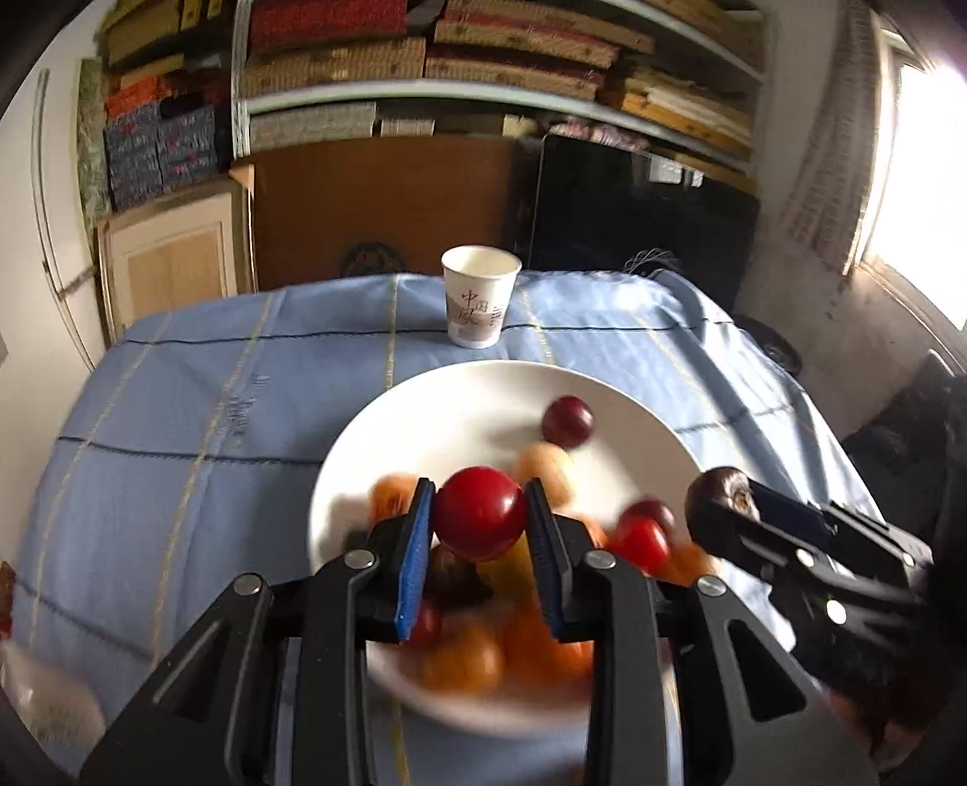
Q1. Shooting from very close at one fixed distance, which of the white paper cup or the small red round fruit at (x=478, y=517) would need fewer photos stitched together to cover all of it?
A1. the small red round fruit

Q2. If the small red round fruit at (x=478, y=517) and the white paper cup were each packed in a box cut exactly to size, which box would the small red round fruit at (x=478, y=517) go into, the bigger box or the smaller box?
A2. the smaller box

Q3. Would a stick that only spans the distance from the camera to the small red round fruit at (x=478, y=517) be long enough to touch the white paper cup from the camera?
A3. no

